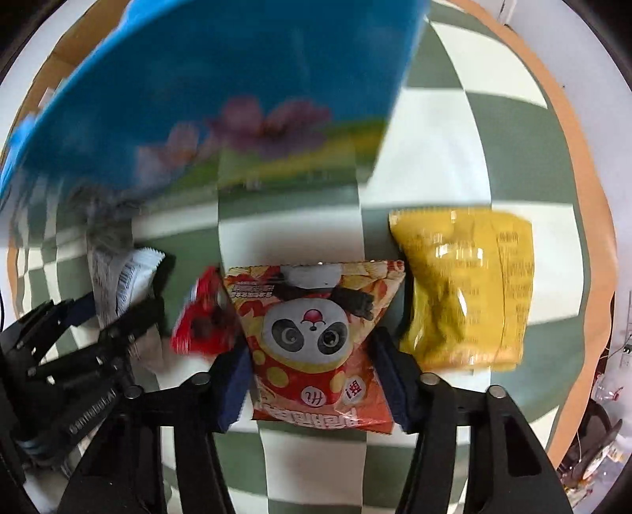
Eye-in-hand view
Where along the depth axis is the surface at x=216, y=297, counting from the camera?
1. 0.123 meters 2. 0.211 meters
1
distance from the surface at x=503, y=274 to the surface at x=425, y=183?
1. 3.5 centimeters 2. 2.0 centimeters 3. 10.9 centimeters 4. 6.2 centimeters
4
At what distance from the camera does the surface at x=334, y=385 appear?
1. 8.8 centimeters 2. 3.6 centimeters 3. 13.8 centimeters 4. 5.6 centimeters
1
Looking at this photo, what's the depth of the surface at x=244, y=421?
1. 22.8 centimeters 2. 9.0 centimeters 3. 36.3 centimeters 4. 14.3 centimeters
4
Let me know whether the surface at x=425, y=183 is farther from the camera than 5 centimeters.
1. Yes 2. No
1
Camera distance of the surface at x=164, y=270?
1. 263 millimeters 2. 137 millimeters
2
